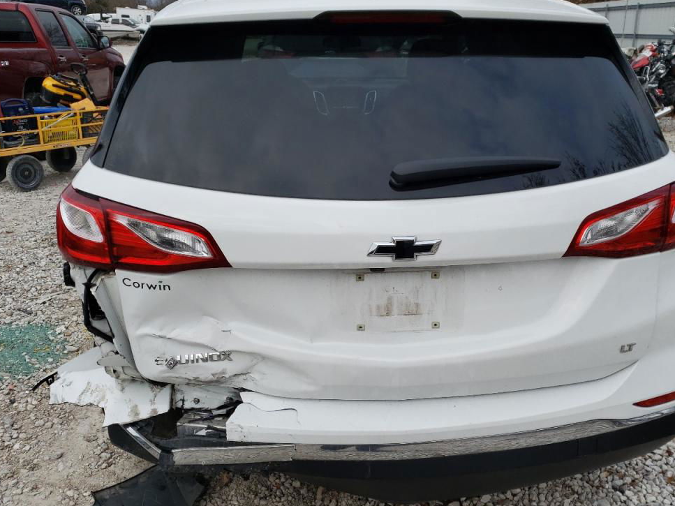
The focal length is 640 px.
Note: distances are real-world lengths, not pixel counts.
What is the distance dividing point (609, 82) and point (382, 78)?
2.47 ft

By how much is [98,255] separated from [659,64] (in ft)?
42.5

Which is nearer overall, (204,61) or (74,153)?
(204,61)

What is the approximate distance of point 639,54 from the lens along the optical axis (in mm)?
13422

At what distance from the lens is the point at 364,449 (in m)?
1.82

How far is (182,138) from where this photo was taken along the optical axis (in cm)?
193

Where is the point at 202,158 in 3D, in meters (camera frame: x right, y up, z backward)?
(-0.38, 0.27, -1.88)

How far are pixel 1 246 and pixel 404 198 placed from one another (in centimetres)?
568

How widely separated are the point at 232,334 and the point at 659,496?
1.95 meters

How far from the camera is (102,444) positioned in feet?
10.3

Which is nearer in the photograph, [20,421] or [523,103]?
[523,103]

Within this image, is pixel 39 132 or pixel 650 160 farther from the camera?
pixel 39 132

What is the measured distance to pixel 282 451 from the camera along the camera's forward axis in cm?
185

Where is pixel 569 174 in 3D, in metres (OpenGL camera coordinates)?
(0.67, 0.23, -1.81)

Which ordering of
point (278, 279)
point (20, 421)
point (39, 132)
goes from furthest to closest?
point (39, 132)
point (20, 421)
point (278, 279)

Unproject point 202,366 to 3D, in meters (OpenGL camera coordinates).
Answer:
(-0.39, -0.33, -1.90)

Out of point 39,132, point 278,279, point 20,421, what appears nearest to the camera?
point 278,279

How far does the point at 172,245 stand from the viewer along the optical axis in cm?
182

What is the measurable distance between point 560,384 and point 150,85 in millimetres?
1560

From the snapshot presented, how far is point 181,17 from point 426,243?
3.40 ft

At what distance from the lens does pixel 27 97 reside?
10.4 metres

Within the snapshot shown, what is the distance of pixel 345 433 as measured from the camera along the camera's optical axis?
1806 mm

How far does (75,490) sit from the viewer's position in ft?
9.22
